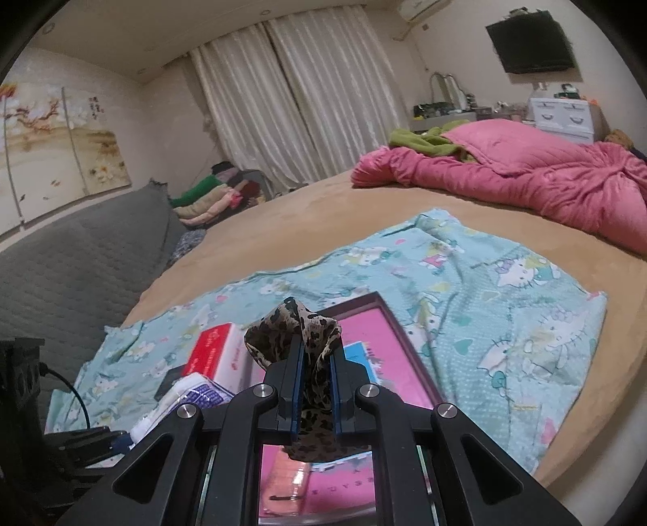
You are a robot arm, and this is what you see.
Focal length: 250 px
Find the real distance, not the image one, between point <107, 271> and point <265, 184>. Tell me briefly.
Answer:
roughly 207 cm
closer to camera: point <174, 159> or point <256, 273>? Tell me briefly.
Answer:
Point <256, 273>.
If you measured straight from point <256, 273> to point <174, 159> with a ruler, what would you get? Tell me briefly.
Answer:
Approximately 261 cm.
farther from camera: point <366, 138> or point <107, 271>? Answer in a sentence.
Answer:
Point <366, 138> lies farther out.
